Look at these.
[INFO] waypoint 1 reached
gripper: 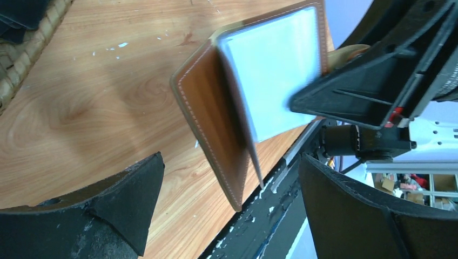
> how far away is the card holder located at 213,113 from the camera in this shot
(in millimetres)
145 millimetres
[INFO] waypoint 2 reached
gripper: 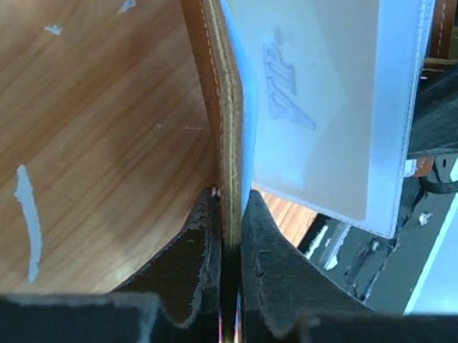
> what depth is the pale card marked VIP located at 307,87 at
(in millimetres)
137 millimetres
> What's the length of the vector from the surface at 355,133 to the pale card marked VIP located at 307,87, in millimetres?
18 millimetres
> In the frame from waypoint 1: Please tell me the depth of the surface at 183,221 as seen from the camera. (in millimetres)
226 millimetres
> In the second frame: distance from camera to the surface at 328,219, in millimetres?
262 millimetres
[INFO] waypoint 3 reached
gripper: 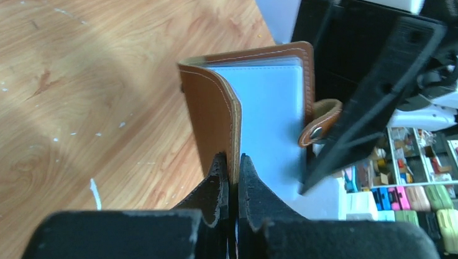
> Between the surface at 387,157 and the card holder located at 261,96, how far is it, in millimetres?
4960 millimetres
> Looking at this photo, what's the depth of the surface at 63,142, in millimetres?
212 millimetres
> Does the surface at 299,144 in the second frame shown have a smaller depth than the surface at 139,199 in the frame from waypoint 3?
yes
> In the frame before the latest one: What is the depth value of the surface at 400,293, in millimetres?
328 millimetres
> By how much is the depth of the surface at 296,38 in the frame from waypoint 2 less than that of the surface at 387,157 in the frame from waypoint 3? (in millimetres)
4209 millimetres
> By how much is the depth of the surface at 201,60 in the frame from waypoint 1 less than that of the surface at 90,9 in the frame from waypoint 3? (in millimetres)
125 millimetres
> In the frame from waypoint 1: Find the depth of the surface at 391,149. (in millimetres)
383 millimetres
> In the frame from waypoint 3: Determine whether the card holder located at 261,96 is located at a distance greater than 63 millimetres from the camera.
yes
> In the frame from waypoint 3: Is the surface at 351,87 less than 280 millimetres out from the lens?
yes
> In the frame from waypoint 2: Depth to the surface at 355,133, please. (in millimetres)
140 millimetres
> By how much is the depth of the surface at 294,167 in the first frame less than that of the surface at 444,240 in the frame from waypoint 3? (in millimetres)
2898 millimetres
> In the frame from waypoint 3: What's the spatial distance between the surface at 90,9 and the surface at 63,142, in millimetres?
132 millimetres
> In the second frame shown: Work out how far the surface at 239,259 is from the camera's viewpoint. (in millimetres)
98 millimetres
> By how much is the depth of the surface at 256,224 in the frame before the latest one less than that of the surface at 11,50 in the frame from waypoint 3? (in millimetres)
83 millimetres
